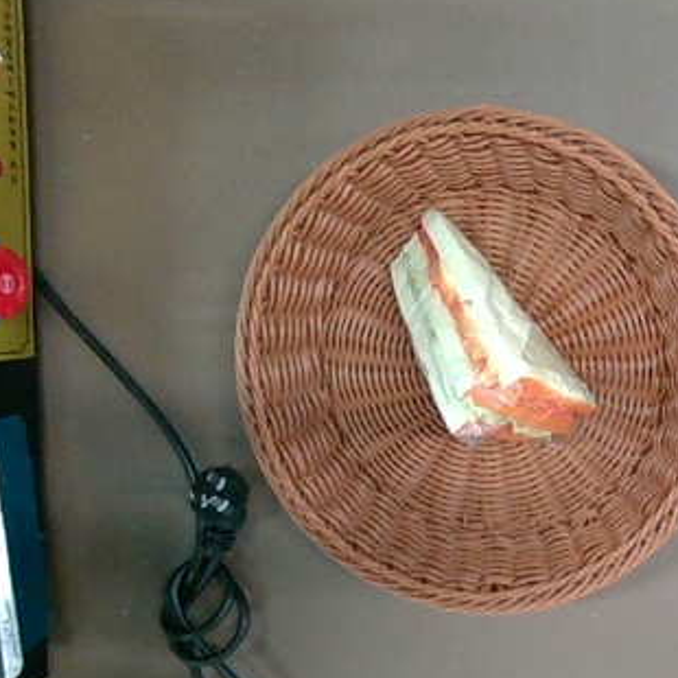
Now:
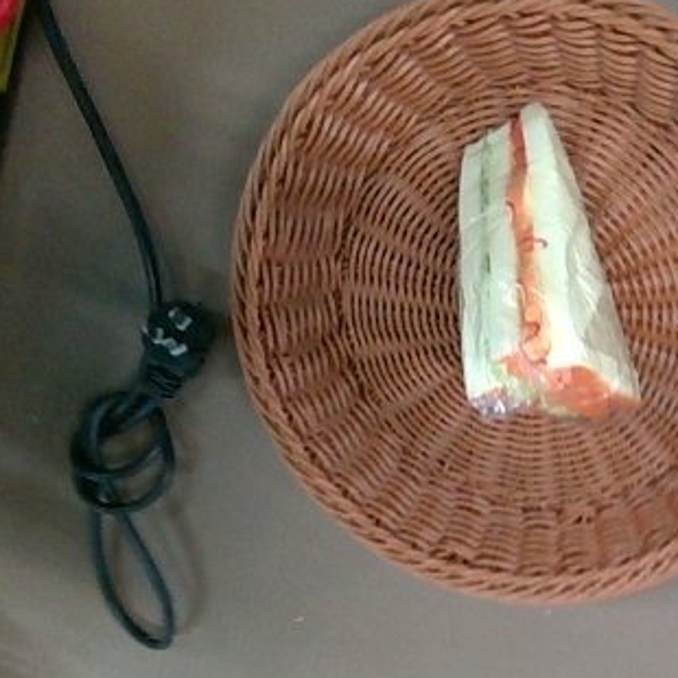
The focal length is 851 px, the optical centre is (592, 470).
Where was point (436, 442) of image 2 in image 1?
[450, 504]
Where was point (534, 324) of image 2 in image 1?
[481, 360]
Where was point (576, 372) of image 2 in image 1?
[525, 383]
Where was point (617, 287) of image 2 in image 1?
[544, 324]
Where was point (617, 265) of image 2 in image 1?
[538, 308]
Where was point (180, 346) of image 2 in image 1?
[223, 502]
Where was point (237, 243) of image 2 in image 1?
[243, 400]
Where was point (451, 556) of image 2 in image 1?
[493, 587]
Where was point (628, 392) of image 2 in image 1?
[581, 398]
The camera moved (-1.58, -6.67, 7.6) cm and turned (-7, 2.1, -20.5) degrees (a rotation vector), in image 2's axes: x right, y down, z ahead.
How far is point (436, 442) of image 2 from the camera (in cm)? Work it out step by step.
Match in image 1: (450, 504)
Lens distortion: small
With the camera's turn undone = (450, 504) rotated by (7, -2.1, 20.5) degrees = (433, 344)
Shift in y = 344 - 442 = -98 px
Pixels from centre = 344 - 470 = -126 px
Depth = (focal length · move down - pixels from centre · move ahead) / shift = (851 · (-6.67) - (-126) · 7.6) / (-98) = (-5676.17 - (-957.6)) / (-98) = -4718.57 / (-98) = 48.1 cm
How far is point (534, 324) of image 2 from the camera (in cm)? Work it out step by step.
Match in image 1: (481, 360)
Lens distortion: small
With the camera's turn undone = (481, 360) rotated by (7, -2.1, 20.5) degrees = (512, 215)
Shift in y = 215 - 324 = -109 px
Pixels from centre = 215 - 470 = -255 px
Depth = (focal length · move down - pixels from centre · move ahead) / shift = (851 · (-6.67) - (-255) · 7.6) / (-109) = (-5676.17 - (-1938)) / (-109) = -3738.17 / (-109) = 34.3 cm
